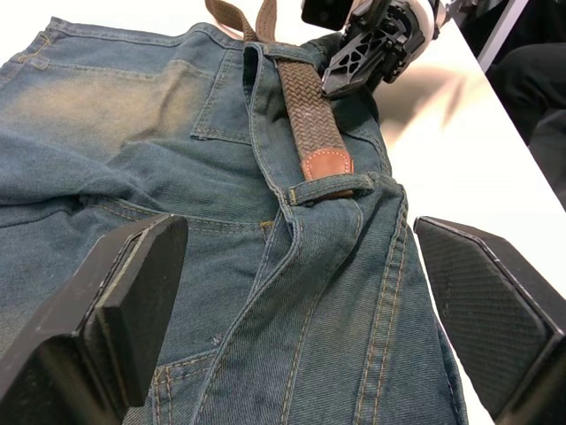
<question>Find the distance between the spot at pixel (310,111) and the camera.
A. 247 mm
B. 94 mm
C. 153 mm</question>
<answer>A</answer>
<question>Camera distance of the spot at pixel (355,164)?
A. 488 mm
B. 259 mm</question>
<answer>B</answer>
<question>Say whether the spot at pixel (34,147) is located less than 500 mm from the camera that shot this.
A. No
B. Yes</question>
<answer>B</answer>
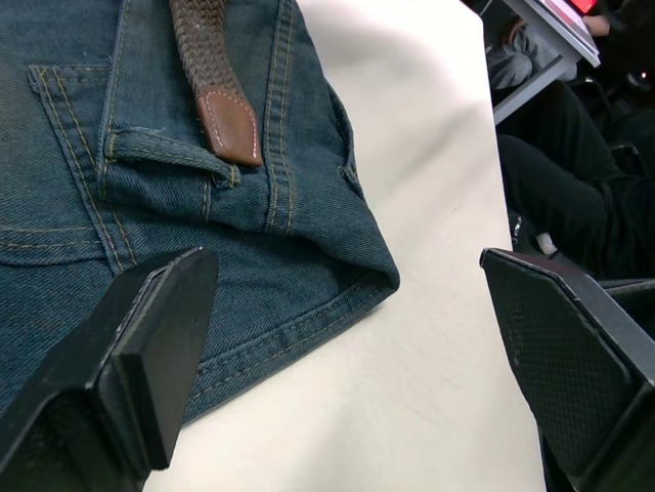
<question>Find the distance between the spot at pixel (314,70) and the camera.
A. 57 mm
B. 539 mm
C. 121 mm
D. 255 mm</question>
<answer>D</answer>
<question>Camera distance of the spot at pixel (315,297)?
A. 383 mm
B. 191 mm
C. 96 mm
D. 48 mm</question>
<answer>B</answer>
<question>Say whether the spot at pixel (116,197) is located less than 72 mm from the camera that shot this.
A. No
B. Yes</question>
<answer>A</answer>
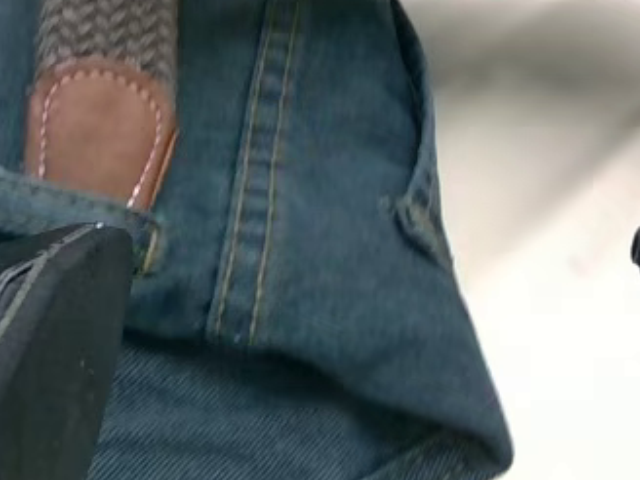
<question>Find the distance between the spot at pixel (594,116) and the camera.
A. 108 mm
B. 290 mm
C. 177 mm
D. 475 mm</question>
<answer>B</answer>
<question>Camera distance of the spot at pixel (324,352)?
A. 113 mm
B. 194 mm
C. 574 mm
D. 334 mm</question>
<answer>B</answer>
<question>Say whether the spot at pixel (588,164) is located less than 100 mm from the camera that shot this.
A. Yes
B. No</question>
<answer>B</answer>
